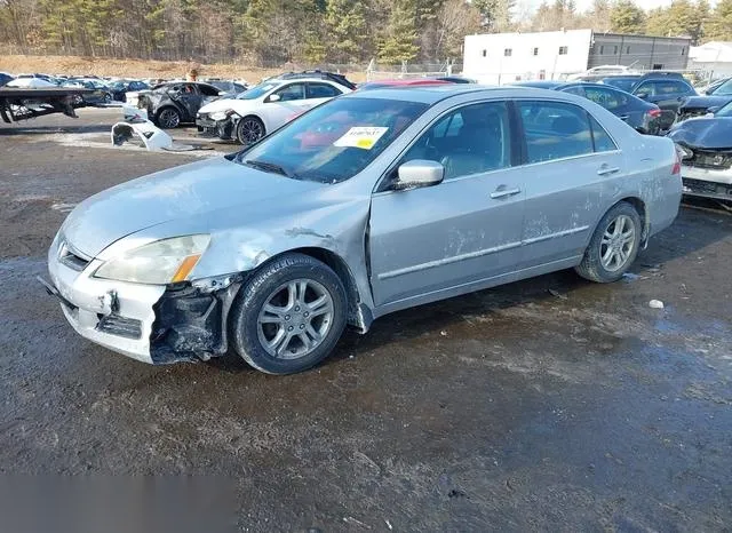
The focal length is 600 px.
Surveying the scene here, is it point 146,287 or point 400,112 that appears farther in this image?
point 400,112

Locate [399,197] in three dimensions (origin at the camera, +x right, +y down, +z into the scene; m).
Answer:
(0.21, -0.44, 3.77)

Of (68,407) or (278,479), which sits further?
(68,407)

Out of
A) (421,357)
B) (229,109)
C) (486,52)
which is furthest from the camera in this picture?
(486,52)

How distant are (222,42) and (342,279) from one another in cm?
7446

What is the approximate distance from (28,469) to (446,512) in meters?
1.87

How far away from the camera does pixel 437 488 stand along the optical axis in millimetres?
2646

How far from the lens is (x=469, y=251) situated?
4129mm

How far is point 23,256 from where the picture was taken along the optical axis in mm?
5664

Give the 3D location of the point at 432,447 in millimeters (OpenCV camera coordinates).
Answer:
(330, 893, 2945)

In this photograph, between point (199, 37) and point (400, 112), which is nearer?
point (400, 112)

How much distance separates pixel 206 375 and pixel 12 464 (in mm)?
1092

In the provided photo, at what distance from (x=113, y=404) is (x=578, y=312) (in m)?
3.35

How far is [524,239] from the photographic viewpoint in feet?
14.5

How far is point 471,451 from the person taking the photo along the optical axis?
9.61 ft

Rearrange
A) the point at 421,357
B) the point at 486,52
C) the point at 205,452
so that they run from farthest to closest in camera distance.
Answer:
the point at 486,52
the point at 421,357
the point at 205,452

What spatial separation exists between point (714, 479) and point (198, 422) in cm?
250

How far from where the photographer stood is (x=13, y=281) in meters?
5.00

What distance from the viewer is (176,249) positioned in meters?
3.18

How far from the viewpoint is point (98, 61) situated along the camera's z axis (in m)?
59.7

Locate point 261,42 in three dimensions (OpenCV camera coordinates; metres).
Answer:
(-12.17, -26.00, 69.50)

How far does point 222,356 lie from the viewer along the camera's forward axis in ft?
12.2

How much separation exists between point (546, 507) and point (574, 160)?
2990 mm
